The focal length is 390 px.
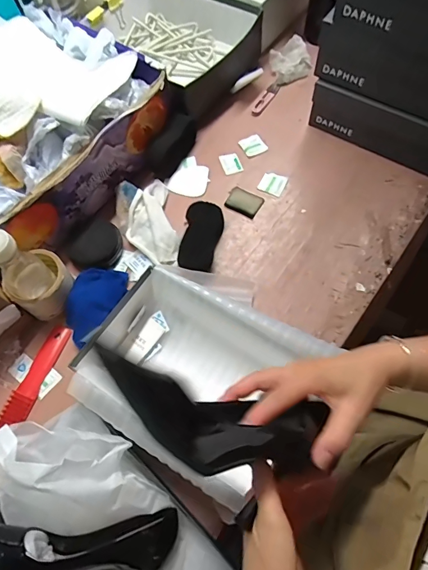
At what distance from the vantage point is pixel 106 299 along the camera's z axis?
589 mm

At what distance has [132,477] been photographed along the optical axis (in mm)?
450

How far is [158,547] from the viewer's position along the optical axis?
442 millimetres

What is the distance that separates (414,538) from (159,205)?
55.7 cm

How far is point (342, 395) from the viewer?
1.122ft

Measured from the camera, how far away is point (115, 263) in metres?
0.652

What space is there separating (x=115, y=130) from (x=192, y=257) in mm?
232

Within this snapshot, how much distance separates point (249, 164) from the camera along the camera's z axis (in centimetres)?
72.9

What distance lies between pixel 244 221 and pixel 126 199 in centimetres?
20.6

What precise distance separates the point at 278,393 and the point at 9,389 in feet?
1.419

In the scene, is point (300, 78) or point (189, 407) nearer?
point (189, 407)

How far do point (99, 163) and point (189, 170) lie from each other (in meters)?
0.172

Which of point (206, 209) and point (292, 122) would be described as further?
point (292, 122)

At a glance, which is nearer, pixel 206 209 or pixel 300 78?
pixel 206 209

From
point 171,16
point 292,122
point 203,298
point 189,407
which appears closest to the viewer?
point 189,407

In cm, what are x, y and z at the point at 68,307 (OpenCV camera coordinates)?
(-22.5, 3.5, 58.9)

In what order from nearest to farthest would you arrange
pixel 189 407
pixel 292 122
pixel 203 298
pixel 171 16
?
pixel 189 407 → pixel 203 298 → pixel 292 122 → pixel 171 16

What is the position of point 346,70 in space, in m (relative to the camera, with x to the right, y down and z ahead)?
(0.213, -0.346, 0.637)

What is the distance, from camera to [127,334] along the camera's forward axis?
573mm

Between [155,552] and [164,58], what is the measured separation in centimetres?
86.3

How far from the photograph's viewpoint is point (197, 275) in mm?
584

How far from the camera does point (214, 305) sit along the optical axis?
1.702 ft

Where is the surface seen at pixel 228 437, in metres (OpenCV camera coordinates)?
(0.011, 0.124, 0.312)
